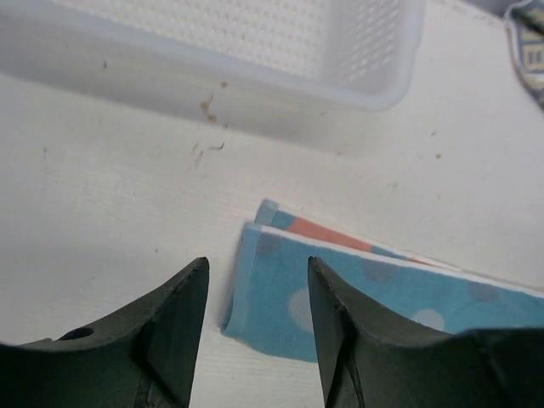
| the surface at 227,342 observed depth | 30 centimetres |
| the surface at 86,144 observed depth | 28 centimetres |
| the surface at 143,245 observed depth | 29 centimetres |
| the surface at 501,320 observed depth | 39 centimetres |
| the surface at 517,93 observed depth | 43 centimetres |
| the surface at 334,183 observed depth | 35 centimetres |
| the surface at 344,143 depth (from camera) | 35 centimetres |
